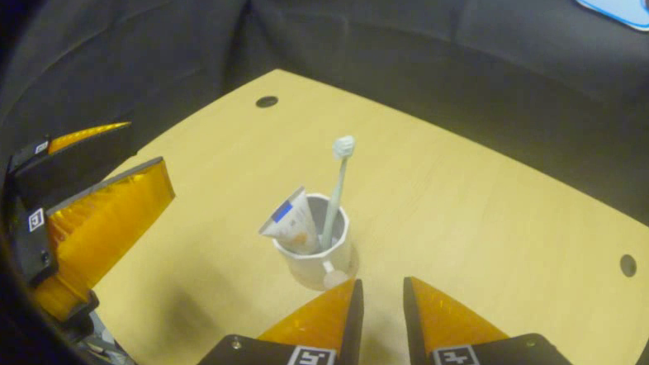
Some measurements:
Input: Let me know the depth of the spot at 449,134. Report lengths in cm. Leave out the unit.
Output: 49
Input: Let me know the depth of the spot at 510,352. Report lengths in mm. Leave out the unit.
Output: 54
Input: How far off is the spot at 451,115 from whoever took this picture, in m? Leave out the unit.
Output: 0.49
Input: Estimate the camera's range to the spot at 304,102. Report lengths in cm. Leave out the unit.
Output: 60
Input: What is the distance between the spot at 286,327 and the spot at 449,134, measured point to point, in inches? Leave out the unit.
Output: 20
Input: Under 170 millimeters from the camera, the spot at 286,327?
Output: Yes.
